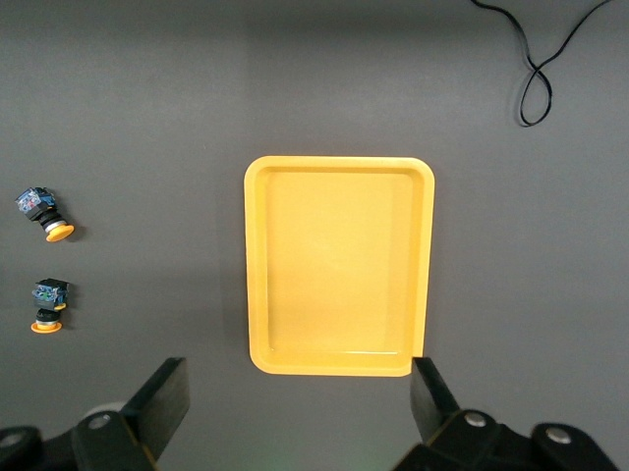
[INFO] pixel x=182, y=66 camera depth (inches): 21
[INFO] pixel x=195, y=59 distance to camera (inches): 21
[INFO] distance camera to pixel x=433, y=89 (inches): 21
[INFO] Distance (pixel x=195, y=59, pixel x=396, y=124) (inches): 12
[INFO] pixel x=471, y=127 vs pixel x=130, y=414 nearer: pixel x=130, y=414
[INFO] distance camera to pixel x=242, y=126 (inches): 21
